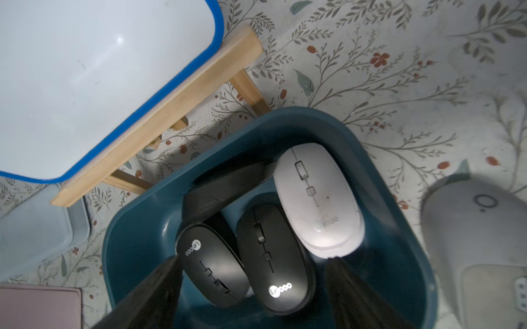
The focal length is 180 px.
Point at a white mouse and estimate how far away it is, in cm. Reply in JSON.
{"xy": [315, 194], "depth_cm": 15.5}
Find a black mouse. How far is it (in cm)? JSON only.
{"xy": [279, 266], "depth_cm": 16.4}
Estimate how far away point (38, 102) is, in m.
0.12
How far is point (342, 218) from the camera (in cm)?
14.7
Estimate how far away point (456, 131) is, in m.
0.15
